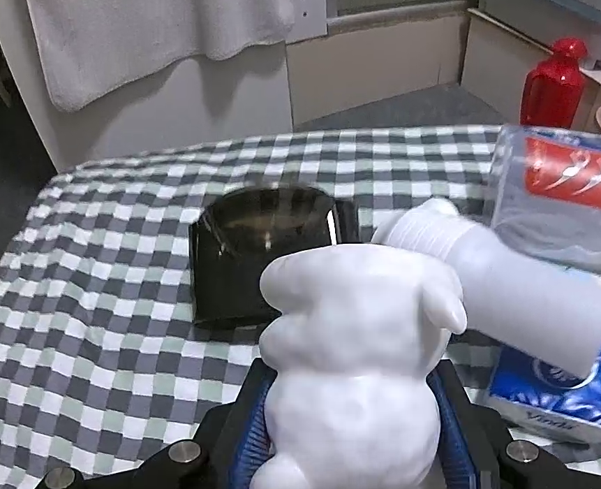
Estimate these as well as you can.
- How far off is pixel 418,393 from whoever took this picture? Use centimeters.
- 8.5 cm
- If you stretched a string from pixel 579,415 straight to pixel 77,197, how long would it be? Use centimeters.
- 27.7 cm
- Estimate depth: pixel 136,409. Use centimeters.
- 15.9 cm
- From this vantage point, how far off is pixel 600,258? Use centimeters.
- 15.2 cm
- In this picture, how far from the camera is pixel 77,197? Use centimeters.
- 23.8 cm
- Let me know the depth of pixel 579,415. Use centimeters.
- 11.9 cm
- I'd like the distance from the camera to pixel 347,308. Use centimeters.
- 8.4 cm
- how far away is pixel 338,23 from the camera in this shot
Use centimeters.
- 100.7 cm
